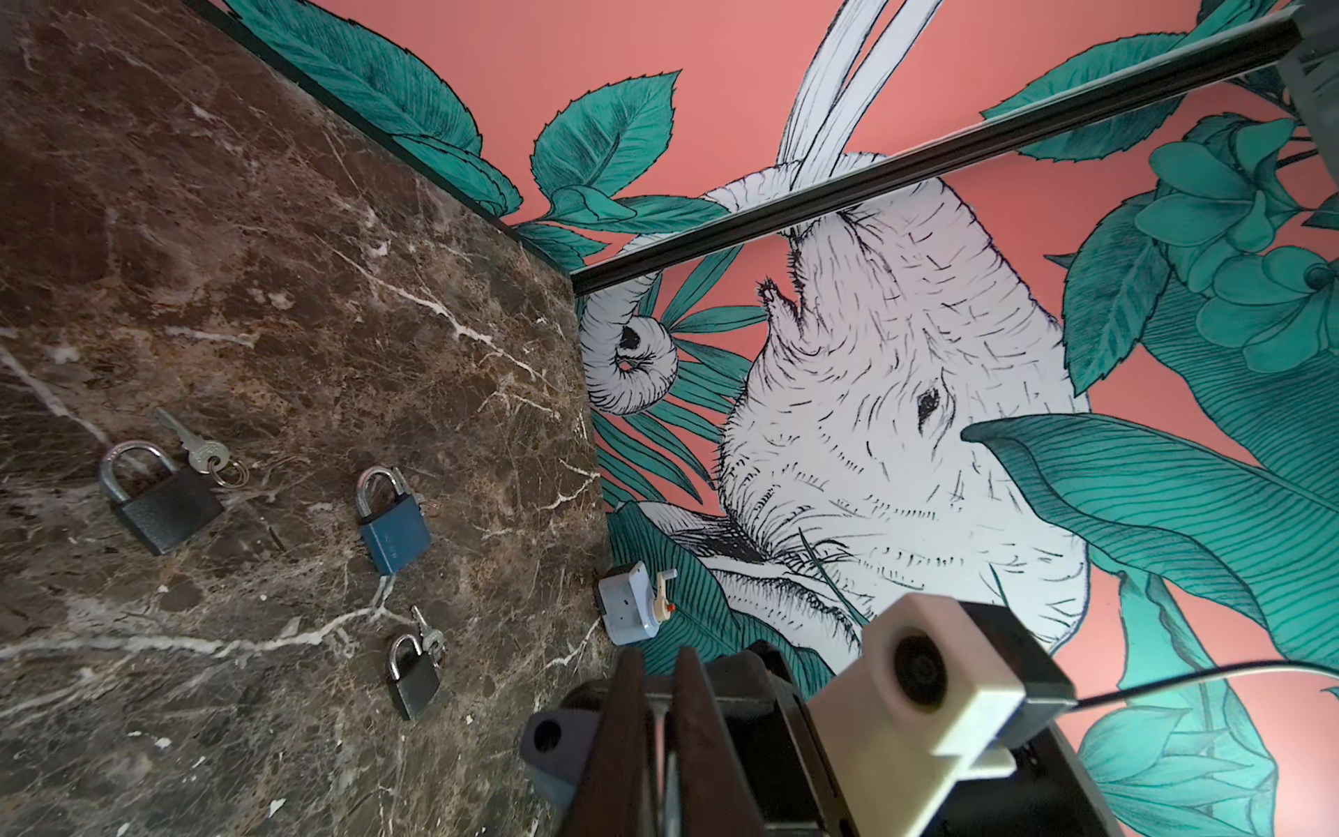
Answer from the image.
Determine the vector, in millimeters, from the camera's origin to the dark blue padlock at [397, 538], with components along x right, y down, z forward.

-188, 92, 343

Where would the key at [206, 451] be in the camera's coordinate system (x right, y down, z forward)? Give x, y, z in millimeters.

-244, 25, 255

